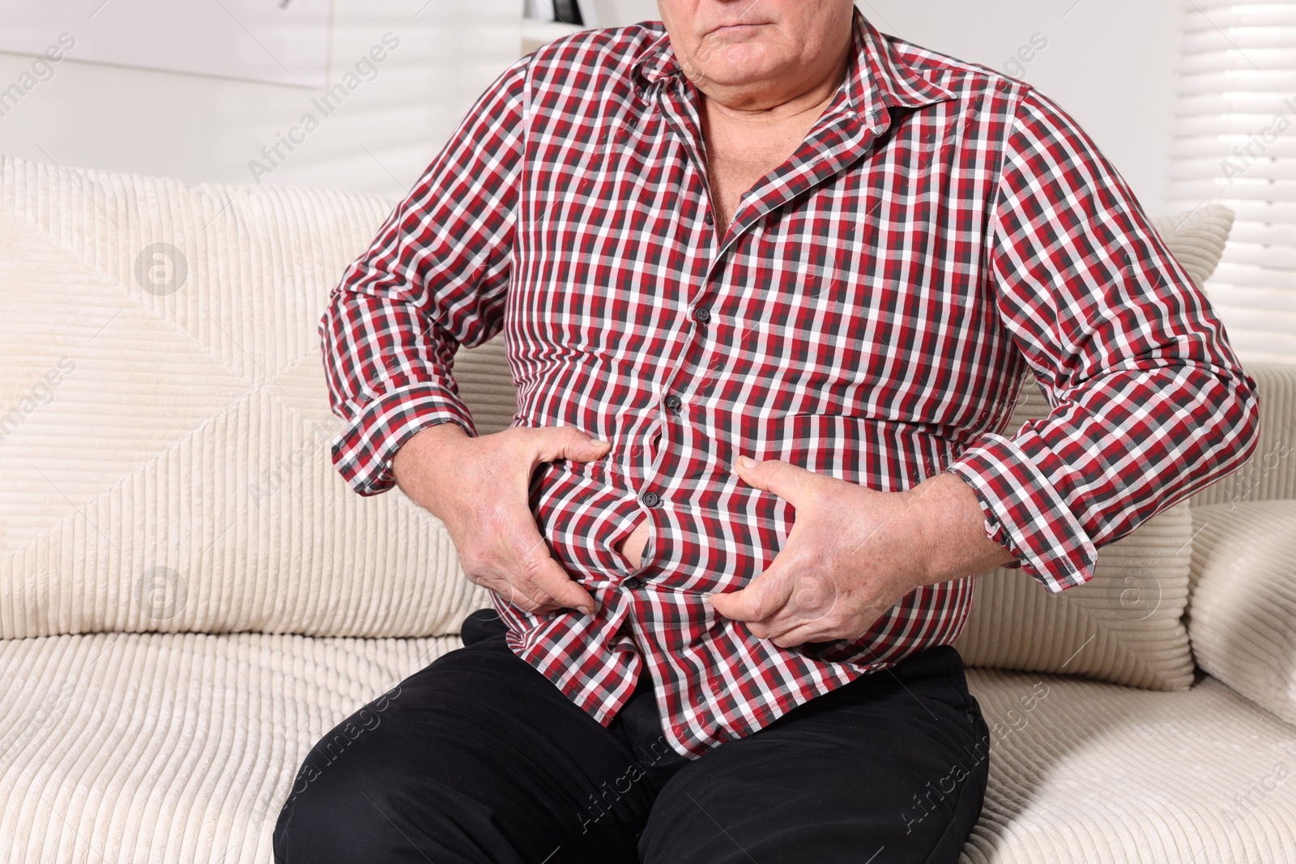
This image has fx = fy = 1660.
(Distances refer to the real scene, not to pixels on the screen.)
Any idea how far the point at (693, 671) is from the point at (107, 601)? About 0.64 meters.
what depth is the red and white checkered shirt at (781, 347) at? About 1.36 meters.
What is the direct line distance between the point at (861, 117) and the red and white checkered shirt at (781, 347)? About 0.21 meters.
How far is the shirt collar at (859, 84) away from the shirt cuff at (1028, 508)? About 0.41 meters.
